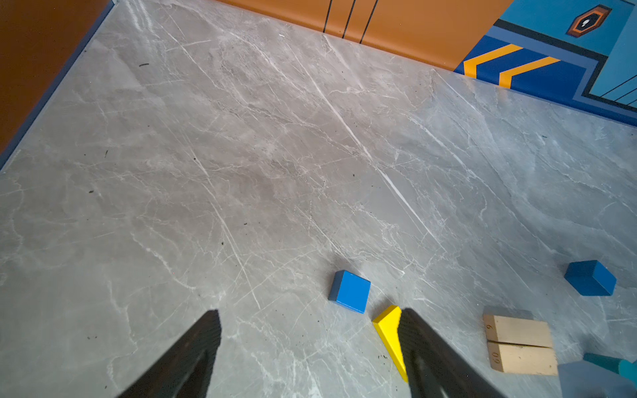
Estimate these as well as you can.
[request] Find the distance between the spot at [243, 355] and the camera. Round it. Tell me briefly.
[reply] Depth: 21 cm.
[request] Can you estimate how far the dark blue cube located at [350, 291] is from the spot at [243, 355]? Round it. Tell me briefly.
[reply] Somewhere around 12 cm.
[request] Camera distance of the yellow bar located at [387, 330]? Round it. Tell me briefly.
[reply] Approximately 23 cm.
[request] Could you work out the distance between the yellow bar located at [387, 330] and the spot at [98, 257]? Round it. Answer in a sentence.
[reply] The distance is about 29 cm.
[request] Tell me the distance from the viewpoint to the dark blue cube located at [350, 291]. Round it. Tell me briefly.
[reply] About 22 cm from the camera.
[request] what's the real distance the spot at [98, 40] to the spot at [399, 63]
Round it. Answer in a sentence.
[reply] The distance is about 46 cm.
